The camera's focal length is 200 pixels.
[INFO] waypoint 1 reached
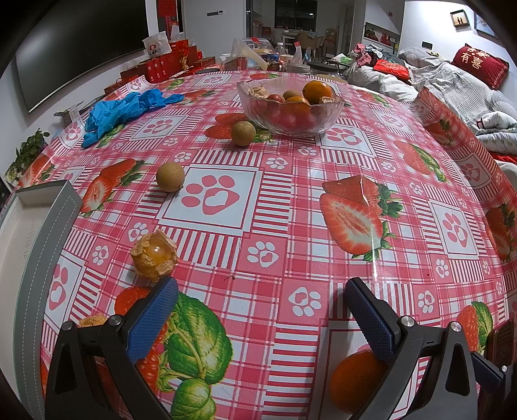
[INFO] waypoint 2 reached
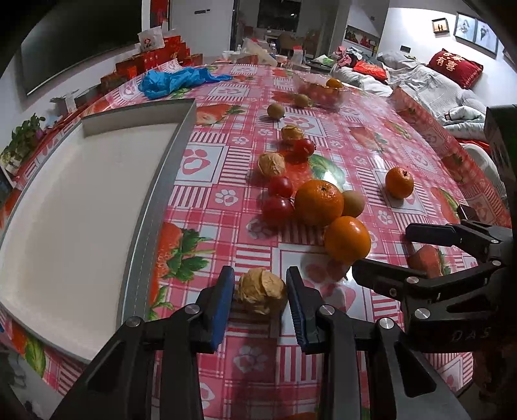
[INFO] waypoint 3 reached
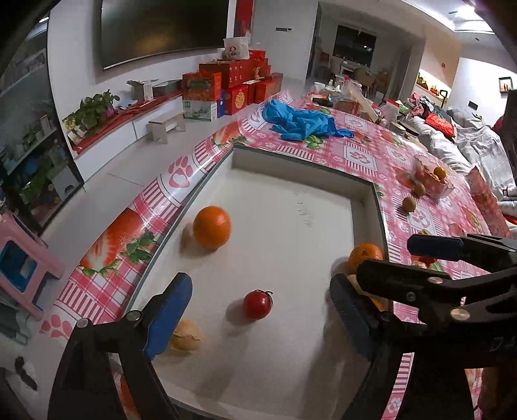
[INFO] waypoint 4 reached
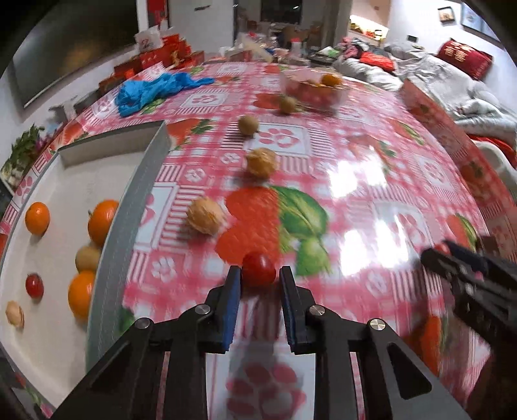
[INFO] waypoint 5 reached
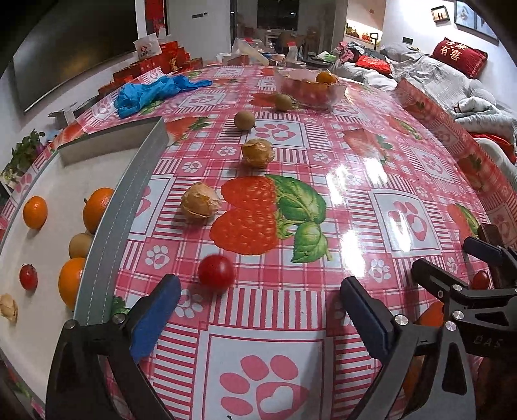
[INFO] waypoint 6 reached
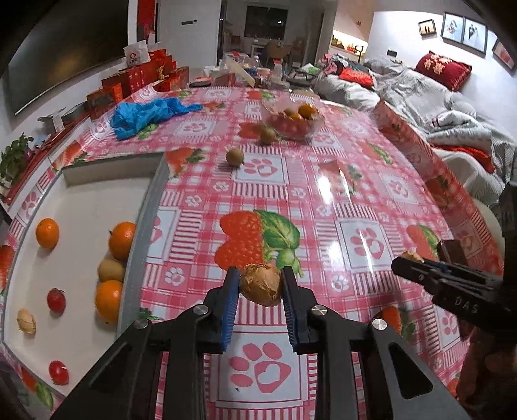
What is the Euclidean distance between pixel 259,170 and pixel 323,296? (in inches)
~7.2 inches
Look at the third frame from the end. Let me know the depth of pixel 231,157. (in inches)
Roughly 7.8 inches from the viewpoint.
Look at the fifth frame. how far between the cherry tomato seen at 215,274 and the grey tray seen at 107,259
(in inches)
I get 3.0 inches.
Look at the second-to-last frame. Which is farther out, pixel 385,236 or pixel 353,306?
Pixel 385,236 is the more distant one.
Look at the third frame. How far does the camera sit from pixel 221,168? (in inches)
The depth is 9.9 inches.
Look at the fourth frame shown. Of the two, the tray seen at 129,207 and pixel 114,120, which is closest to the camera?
It looks like the tray seen at 129,207 is nearer.
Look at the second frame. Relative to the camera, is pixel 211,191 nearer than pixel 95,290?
No.
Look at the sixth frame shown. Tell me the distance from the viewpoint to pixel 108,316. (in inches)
The camera is 4.3 inches from pixel 108,316.
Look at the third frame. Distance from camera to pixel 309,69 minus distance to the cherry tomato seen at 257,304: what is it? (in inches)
Estimated 132.9 inches.
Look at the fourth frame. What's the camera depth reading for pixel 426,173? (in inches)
That's 8.4 inches.
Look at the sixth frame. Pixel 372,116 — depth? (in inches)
Depth: 20.7 inches.
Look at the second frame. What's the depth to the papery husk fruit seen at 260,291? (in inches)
It's 4.0 inches away.
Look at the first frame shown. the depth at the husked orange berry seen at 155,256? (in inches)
It's about 4.0 inches away.
